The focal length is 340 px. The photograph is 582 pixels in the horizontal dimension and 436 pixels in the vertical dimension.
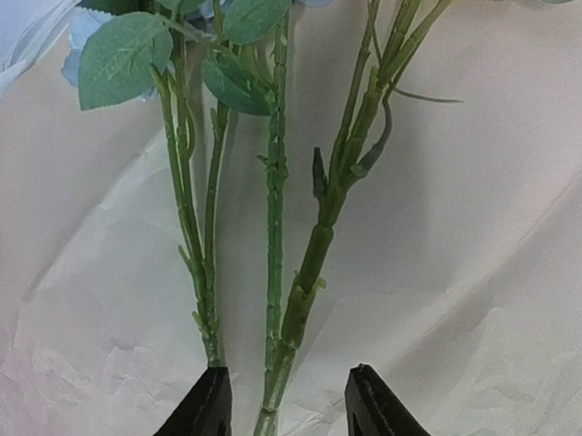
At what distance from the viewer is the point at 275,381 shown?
0.418 ft

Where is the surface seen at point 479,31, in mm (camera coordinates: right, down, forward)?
(84, -82, 118)

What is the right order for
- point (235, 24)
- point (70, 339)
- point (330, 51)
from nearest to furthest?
1. point (235, 24)
2. point (330, 51)
3. point (70, 339)

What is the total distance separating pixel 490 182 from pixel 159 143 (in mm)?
141

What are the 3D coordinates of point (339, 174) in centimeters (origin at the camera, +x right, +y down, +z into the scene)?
(1.8, -1.6, 12.7)

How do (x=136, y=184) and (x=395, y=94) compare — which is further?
(x=136, y=184)

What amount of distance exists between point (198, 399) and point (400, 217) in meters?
0.092

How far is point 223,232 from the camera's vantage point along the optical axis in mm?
135

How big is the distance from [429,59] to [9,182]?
25.1cm

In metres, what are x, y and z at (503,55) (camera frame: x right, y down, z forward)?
(0.093, -0.070, 0.115)

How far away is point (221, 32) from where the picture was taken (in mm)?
117

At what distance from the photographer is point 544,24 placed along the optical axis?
0.111 metres

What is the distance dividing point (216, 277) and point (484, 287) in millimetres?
106

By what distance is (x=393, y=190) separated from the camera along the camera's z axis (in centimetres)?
12.3

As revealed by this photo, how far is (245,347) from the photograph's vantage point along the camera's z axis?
5.14 inches

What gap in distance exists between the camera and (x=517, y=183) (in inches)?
4.43

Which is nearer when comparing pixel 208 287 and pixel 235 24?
pixel 235 24

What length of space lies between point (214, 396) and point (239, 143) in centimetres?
9.6

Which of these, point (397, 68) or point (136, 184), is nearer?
point (397, 68)

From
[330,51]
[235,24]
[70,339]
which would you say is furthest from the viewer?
[70,339]

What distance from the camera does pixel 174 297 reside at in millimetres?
138

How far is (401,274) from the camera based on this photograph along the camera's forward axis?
0.395 ft

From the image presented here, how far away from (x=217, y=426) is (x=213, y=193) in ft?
0.292
